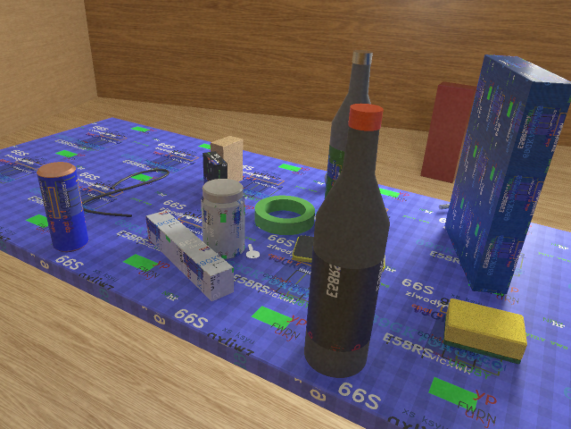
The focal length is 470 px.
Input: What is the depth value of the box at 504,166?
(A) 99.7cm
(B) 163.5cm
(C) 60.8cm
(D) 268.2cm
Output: (C) 60.8cm
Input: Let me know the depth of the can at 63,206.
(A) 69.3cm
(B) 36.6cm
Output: (A) 69.3cm
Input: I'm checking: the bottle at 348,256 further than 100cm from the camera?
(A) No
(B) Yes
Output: (A) No
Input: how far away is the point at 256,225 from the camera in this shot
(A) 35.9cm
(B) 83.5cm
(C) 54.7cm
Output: (B) 83.5cm
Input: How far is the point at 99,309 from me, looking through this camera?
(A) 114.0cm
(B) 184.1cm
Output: (B) 184.1cm
